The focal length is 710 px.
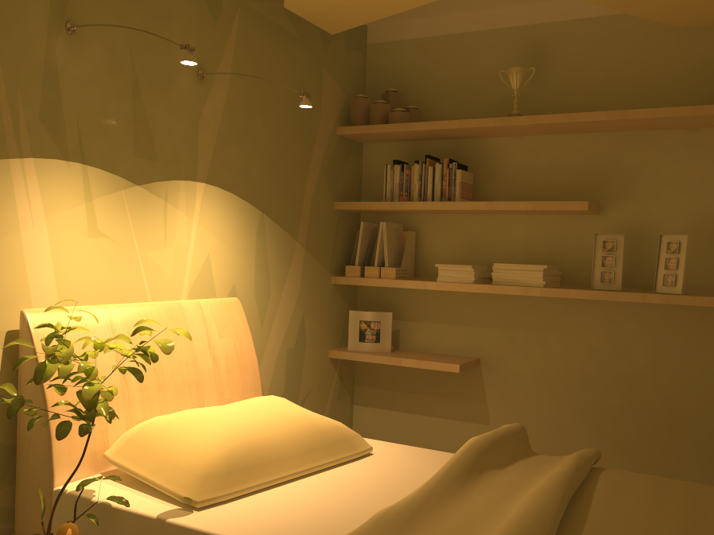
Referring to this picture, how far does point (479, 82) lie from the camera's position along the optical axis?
371 centimetres

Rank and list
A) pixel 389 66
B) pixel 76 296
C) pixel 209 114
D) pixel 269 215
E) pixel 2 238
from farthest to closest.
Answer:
pixel 389 66 > pixel 269 215 > pixel 209 114 > pixel 76 296 > pixel 2 238

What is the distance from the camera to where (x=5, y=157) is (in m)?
2.12

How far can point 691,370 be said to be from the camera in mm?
3216

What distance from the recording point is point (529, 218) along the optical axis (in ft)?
11.8

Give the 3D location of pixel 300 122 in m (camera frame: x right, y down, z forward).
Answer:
(-0.28, -0.71, 3.48)

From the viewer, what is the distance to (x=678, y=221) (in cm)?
324

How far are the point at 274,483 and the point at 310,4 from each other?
78.2 inches

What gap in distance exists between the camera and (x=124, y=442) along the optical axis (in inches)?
85.8

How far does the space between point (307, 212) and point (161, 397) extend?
139cm

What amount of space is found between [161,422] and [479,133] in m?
2.19

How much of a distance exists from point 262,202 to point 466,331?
1300 mm

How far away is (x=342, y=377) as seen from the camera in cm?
395

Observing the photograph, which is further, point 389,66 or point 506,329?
point 389,66

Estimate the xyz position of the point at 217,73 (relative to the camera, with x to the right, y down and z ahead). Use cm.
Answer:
(-55, -77, 280)

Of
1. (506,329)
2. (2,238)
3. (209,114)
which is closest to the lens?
(2,238)

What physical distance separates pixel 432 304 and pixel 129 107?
76.6 inches

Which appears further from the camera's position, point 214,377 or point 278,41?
point 278,41

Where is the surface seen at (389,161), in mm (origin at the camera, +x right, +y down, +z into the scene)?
(186, -595, 3971)

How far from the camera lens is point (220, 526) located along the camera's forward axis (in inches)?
71.2

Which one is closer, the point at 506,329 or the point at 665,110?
the point at 665,110

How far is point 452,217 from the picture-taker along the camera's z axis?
379 centimetres

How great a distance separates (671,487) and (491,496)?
0.59m
